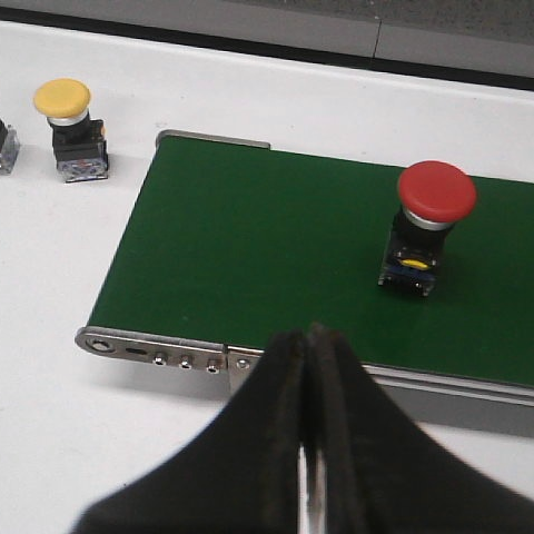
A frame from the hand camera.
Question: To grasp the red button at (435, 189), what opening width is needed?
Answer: 1.5 inches.

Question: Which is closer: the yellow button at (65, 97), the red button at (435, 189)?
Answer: The red button.

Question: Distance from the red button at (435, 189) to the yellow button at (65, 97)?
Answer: 10.7 inches.

